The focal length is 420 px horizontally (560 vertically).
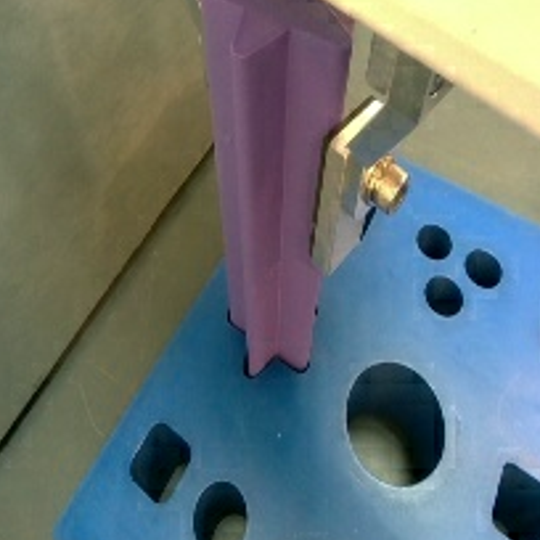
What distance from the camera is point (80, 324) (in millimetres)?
262

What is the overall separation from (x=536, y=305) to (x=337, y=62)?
6.26 inches

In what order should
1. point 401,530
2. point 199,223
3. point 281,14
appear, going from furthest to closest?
1. point 199,223
2. point 401,530
3. point 281,14

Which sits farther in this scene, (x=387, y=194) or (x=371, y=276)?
(x=371, y=276)

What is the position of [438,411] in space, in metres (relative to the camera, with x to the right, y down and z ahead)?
(0.075, 0.047, 0.185)

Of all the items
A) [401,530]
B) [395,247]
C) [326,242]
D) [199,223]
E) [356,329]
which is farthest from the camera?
[199,223]

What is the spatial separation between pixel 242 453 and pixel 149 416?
0.147 ft

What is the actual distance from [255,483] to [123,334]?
137 millimetres

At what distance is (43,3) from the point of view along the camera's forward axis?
25.7cm

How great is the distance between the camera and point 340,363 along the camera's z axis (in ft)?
0.633

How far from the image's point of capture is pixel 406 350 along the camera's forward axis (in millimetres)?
195

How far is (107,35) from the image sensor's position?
28.2cm

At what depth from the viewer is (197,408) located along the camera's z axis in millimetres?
185

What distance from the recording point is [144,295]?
280 mm

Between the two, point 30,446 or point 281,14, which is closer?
point 281,14

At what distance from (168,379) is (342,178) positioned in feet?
0.387

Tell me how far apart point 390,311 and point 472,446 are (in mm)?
57

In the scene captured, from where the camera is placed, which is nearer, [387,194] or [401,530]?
[387,194]

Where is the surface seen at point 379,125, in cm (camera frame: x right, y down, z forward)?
(2.8, -2.7, 10.6)

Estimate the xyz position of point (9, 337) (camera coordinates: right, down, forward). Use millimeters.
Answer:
(-152, 30, 235)

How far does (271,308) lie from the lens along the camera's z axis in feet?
0.554

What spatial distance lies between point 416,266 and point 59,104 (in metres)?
0.228

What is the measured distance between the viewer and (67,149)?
0.859 ft
